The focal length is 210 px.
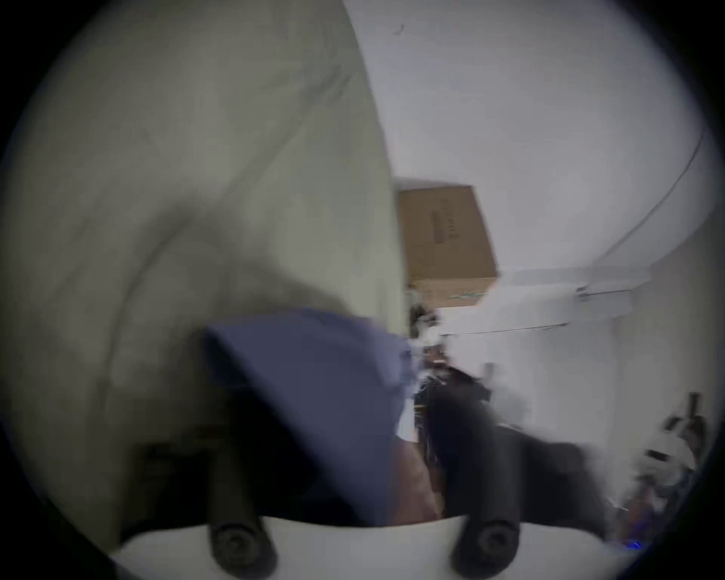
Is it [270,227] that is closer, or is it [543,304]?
[270,227]

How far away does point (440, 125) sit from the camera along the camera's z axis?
760mm

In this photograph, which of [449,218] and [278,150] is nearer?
[278,150]

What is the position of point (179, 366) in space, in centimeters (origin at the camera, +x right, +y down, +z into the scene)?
(-6.3, 2.6, 5.3)

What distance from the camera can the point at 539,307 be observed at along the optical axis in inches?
113.91

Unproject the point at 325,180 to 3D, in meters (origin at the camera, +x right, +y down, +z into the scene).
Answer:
(-0.038, -0.111, 0.196)

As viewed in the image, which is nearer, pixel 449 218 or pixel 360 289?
pixel 360 289

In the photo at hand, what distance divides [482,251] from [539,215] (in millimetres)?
912

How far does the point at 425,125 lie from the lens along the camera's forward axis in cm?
77.3

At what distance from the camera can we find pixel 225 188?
0.249ft

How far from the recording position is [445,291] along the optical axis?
1.131 m

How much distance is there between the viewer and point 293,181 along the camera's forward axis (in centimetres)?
13.6

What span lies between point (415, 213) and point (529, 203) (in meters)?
0.918

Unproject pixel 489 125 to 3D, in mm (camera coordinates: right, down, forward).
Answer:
(597, -782, 694)

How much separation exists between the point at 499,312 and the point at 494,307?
14.6cm

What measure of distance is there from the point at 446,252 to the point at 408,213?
31.0cm

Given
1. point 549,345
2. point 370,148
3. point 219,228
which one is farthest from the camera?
point 549,345

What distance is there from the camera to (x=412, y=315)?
105.6 centimetres

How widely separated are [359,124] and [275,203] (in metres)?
0.413

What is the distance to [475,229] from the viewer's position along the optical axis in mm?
1017

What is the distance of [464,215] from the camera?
105.4cm

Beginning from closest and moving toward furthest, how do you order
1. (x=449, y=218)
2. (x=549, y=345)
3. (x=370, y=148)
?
(x=370, y=148) < (x=449, y=218) < (x=549, y=345)

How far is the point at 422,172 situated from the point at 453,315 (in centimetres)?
254.4
